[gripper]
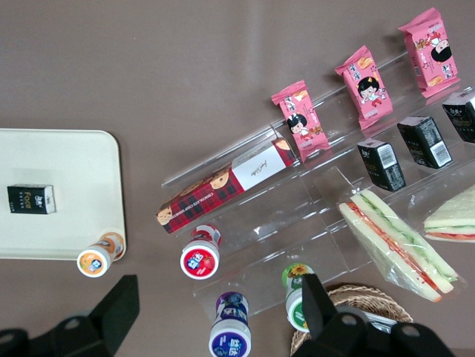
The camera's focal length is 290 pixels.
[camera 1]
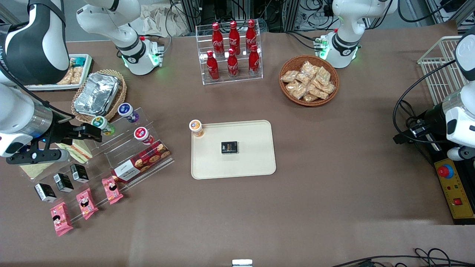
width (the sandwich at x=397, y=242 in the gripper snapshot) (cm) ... 6.7
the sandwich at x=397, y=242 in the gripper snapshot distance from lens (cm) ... 35.1
